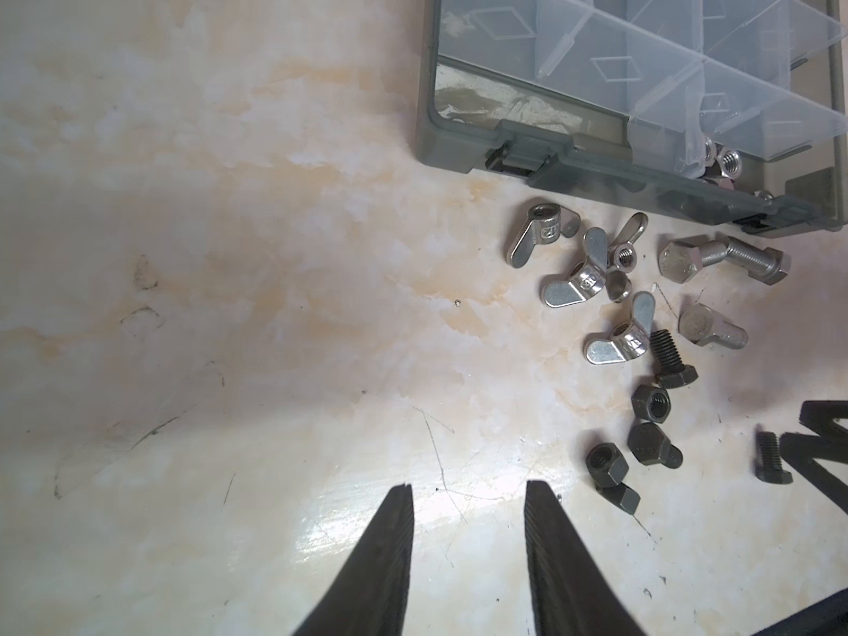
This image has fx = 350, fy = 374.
How far is the case located at column 584, row 170 in front of your fingers, counting only the direction they point? A rough figure will do. Spell it out. One hundred twenty-nine millimetres
How far is the wing nuts located at column 544, row 231 in front of your fingers, counting only the direction they point? A rough figure will do. Spell it out. One hundred thirty-three millimetres
How far apart sideways are the gripper tips and the wing nuts located at column 544, row 231, and in what direction? A rough figure will do. Spell it out. Right forty-six millimetres
If the jaws kept going straight ahead, would they pass within 50 millimetres of the case located at column 584, row 170? Write 1 for yes and 0 for no. 0
